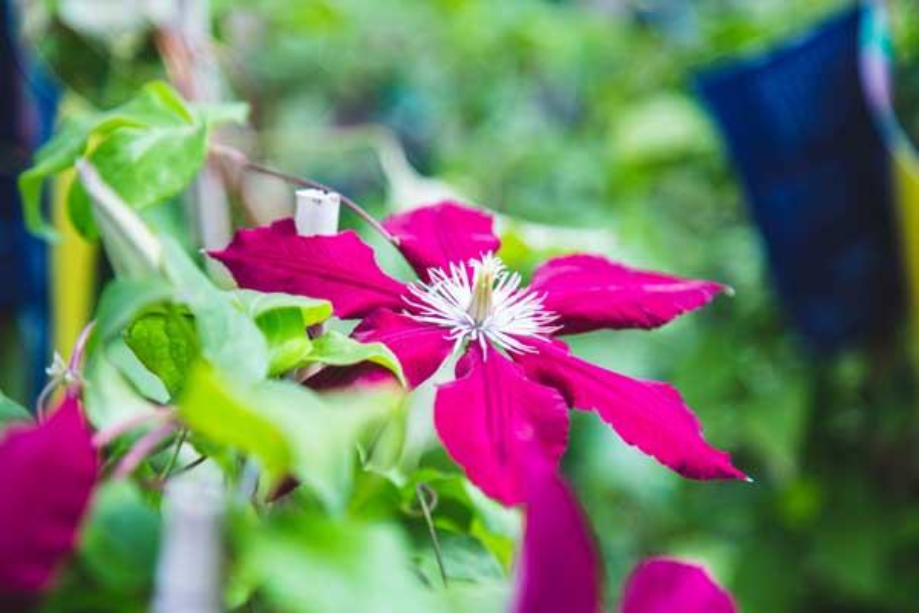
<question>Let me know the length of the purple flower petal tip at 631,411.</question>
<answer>5.7 cm</answer>
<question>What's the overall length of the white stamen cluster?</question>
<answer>3.7 cm</answer>
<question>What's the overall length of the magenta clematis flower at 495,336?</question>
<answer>12.6 cm</answer>
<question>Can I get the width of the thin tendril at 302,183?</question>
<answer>0.2 cm</answer>
